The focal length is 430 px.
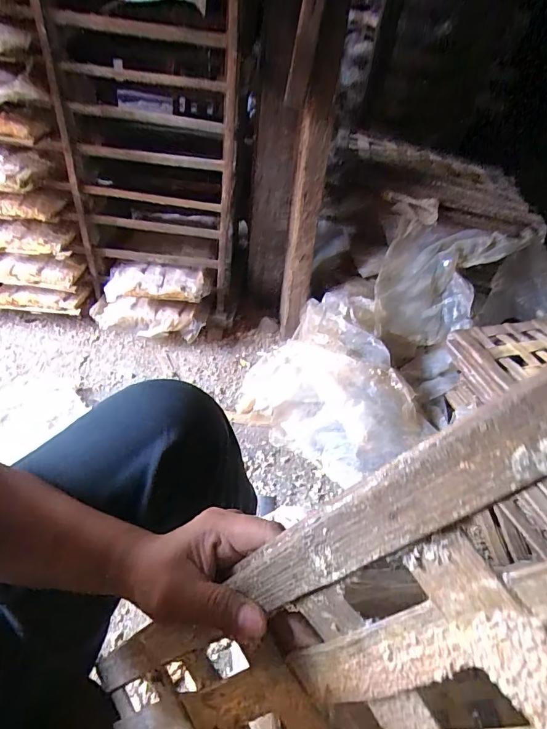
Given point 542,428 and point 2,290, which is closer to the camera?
point 542,428

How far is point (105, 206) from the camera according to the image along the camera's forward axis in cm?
108.3

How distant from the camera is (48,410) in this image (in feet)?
3.503

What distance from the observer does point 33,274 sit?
3.619 ft

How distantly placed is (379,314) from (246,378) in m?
0.389

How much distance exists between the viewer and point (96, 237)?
1.132 metres

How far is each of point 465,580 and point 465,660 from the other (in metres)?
0.038

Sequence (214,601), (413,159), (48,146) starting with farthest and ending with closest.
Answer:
(413,159) → (48,146) → (214,601)

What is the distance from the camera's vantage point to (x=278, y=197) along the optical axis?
1.150 metres

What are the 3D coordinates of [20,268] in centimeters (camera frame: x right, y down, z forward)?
(-64.1, -24.2, 109.3)

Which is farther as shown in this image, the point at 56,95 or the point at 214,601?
the point at 56,95

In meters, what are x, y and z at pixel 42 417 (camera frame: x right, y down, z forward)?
(-0.569, 0.130, 1.067)

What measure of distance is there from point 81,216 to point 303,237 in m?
0.541

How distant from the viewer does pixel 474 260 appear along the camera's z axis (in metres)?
1.168

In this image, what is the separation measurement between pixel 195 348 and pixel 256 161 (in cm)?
52.3

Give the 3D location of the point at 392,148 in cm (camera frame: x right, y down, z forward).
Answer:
(34.3, -62.2, 124.5)

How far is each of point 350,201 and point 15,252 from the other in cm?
84.3

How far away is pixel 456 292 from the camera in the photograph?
3.939 ft

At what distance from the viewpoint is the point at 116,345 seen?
1208mm

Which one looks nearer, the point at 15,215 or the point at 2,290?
the point at 15,215

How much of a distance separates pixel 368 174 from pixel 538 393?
1051 millimetres

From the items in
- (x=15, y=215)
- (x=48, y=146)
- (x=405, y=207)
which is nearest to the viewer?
(x=48, y=146)

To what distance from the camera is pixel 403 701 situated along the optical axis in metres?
0.197
